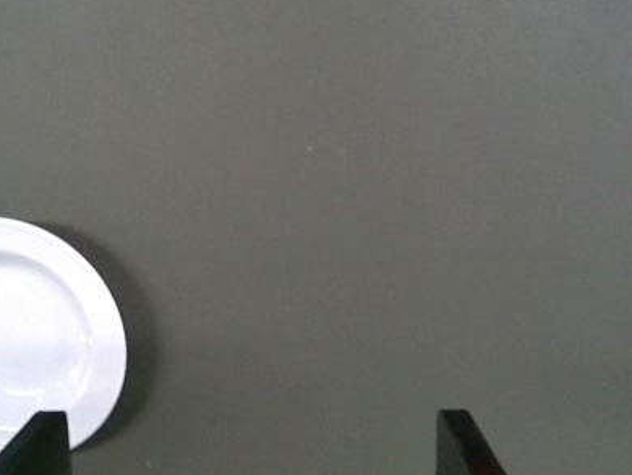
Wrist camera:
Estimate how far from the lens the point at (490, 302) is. Around 0.538 m.
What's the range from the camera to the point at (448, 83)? 0.501 m from the camera.
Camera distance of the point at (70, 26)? Roughly 0.497 m from the viewpoint.
